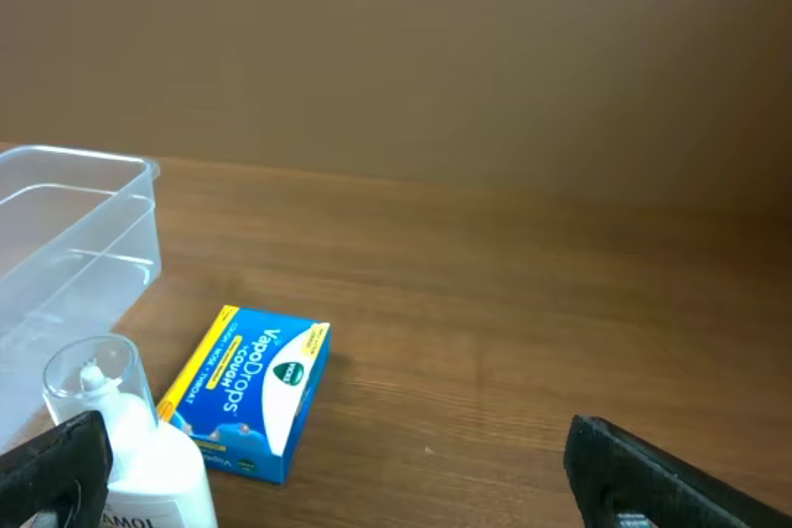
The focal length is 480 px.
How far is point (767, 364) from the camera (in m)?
0.373
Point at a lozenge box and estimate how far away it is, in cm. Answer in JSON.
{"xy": [235, 401], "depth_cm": 27.8}
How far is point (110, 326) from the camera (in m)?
0.360
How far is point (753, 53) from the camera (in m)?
0.500
